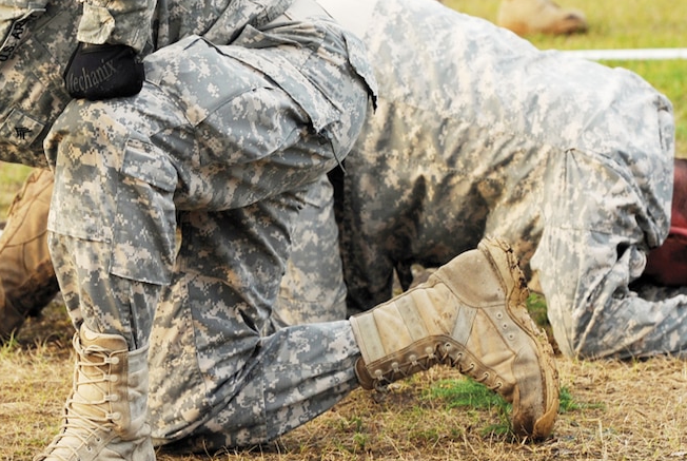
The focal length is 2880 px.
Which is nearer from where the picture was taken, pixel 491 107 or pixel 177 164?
pixel 177 164

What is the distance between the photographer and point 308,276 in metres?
7.40

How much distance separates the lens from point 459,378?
7245 millimetres

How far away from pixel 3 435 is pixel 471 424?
1049 mm

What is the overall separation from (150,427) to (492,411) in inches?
37.1

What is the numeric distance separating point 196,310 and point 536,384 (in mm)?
751

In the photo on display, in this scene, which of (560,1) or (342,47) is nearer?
(342,47)

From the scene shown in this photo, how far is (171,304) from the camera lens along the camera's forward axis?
6.26 metres

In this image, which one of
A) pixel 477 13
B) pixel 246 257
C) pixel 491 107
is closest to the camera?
pixel 246 257

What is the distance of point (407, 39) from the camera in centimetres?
766

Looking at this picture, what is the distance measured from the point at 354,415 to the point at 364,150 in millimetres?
1066

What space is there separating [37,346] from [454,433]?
1.83 m

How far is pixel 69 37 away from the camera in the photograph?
5668 millimetres

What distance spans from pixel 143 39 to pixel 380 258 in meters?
2.60

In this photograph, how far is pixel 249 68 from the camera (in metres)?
5.69

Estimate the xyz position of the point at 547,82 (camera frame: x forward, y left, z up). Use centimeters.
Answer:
(753, -53, 39)

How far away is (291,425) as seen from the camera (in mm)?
6324

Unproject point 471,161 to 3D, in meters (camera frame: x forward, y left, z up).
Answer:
(7.50, -0.33, 0.18)

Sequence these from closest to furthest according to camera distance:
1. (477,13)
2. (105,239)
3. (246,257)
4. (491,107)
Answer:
(105,239), (246,257), (491,107), (477,13)

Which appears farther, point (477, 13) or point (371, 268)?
point (477, 13)

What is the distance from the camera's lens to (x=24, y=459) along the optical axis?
6.14 m

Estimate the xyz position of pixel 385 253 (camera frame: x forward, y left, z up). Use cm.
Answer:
(791, -11, -6)

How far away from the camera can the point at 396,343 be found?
6.18 meters
